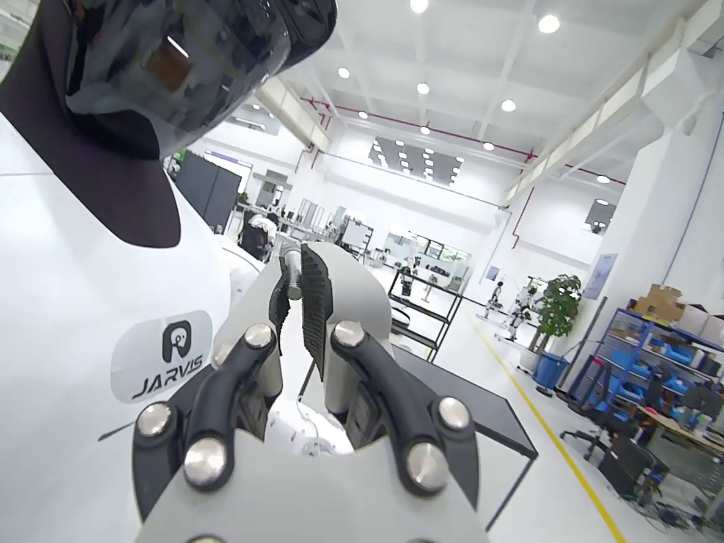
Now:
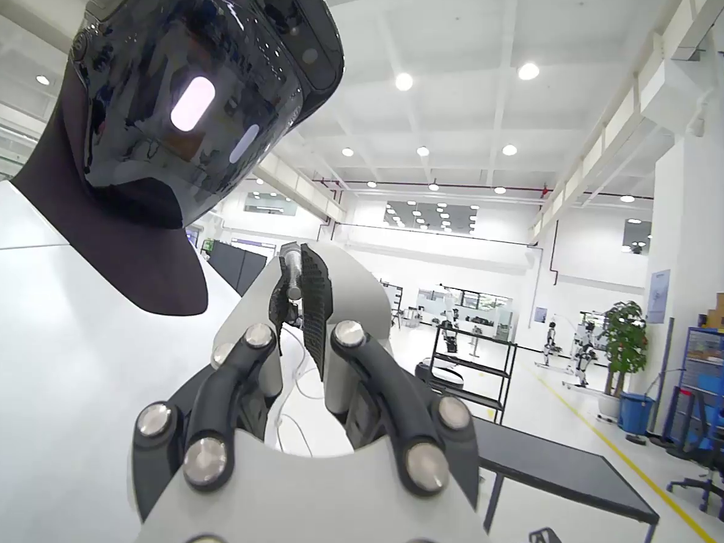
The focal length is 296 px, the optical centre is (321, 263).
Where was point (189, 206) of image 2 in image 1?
[167, 140]
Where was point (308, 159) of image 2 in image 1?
[298, 72]
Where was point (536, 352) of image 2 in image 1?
[479, 305]
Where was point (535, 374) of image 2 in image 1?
[473, 324]
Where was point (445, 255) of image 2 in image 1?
[420, 203]
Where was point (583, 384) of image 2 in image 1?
[512, 338]
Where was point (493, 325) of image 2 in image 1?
[449, 276]
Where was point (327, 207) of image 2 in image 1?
[312, 133]
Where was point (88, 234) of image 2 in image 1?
[69, 161]
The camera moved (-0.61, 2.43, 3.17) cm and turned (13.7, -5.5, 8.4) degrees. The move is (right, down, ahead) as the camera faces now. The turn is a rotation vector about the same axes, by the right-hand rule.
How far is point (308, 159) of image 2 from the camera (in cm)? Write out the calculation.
In image 1: (298, 72)
Lens distortion: small
With the camera's turn undone = (298, 72) rotated by (-13.7, 5.5, -8.4) degrees = (308, 164)
Disparity in y = 164 − 159 = 5 px, too small to triangulate
Estimated depth ≈ 744.7 cm
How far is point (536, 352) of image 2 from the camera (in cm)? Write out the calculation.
In image 1: (479, 305)
Lens distortion: too large to triangulate
Estimated depth ≈ 623.0 cm
